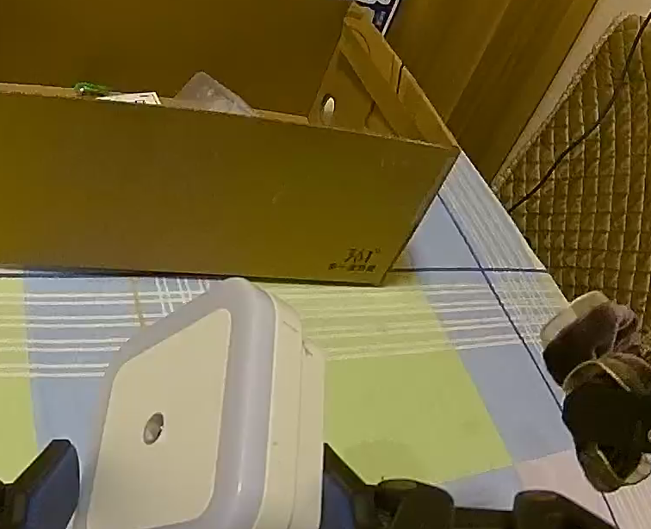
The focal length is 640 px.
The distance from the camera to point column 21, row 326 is 33.8 cm.
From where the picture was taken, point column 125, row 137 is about 31.5 cm away.
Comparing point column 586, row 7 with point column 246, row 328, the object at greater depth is point column 586, row 7.
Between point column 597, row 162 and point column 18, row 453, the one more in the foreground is point column 18, row 453.
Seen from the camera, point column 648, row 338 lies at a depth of 86.5 cm.
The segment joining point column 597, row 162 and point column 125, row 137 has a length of 84.8 cm.
